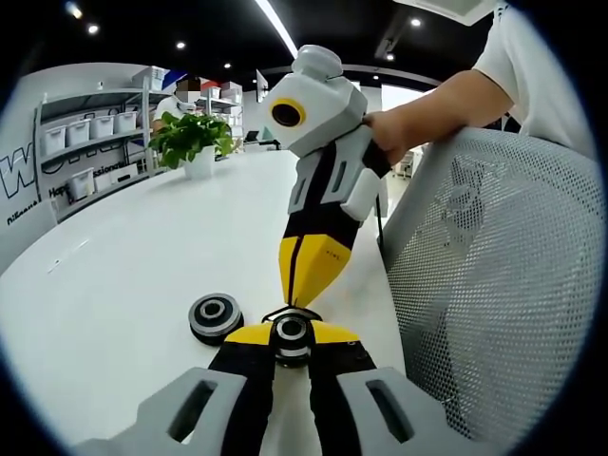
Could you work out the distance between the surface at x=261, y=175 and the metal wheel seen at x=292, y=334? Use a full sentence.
Measured in 3D, the distance from the surface at x=261, y=175 to the metal wheel seen at x=292, y=334 is 64.9 centimeters.
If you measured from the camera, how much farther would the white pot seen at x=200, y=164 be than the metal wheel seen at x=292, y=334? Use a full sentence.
The depth of the white pot seen at x=200, y=164 minus the depth of the metal wheel seen at x=292, y=334 comes out to 57.1 centimeters.
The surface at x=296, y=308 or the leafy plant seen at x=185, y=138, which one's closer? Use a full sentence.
Checking the leafy plant seen at x=185, y=138 against the surface at x=296, y=308, the one with less depth is the surface at x=296, y=308.
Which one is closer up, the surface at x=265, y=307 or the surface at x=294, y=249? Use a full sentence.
The surface at x=265, y=307 and the surface at x=294, y=249 differ in depth, and the closer of them is the surface at x=294, y=249.
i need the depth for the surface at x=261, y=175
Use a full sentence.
The camera is separated from the surface at x=261, y=175 by 69.3 centimeters.
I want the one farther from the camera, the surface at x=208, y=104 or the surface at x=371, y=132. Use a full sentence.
Checking the surface at x=208, y=104 against the surface at x=371, y=132, the farther from the camera turns out to be the surface at x=208, y=104.
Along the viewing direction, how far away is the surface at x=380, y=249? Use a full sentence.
In this image, the depth of the surface at x=380, y=249 is roughly 26.1 centimeters.
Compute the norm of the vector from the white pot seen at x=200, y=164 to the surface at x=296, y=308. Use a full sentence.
The distance of the white pot seen at x=200, y=164 from the surface at x=296, y=308 is about 75.4 centimeters.
